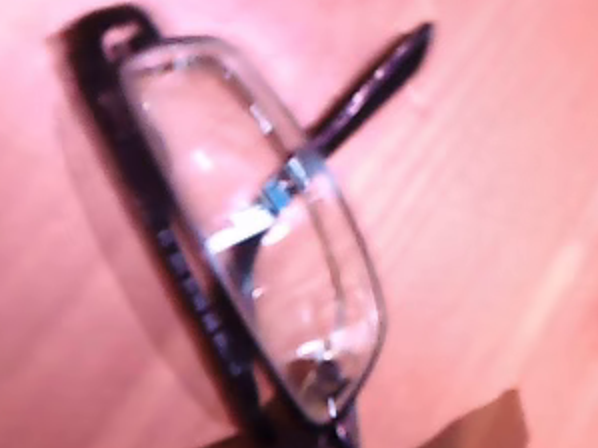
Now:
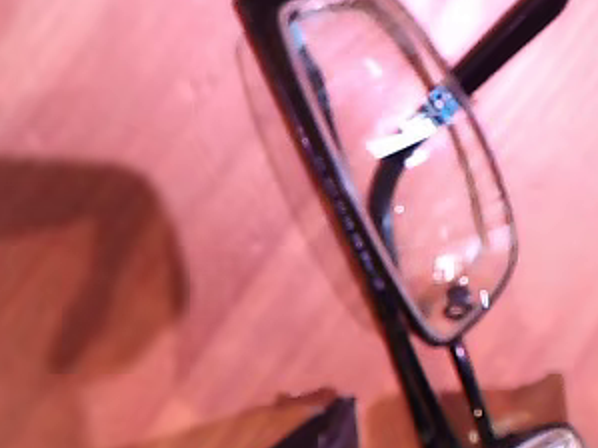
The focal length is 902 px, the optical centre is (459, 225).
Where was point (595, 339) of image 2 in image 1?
[535, 352]
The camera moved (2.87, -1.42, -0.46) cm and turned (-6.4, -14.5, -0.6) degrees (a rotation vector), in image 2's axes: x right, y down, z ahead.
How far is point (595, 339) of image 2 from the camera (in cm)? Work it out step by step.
Same point in image 1: (535, 352)
Lens distortion: small
Corrected for the turn = (535, 352) rotated by (6.4, 14.5, 0.6) degrees = (773, 256)
Disparity in x = 773 - 595 = 178 px
Pixels from centre = 773 - 459 = 314 px
Depth = (focal length * move right - pixels from centre * move ahead) / disparity = (902 * 2.87 - 314 * (-0.46)) / 178 = (2588.74 - (-144.44)) / 178 = 2733.18 / 178 = 15.4 cm
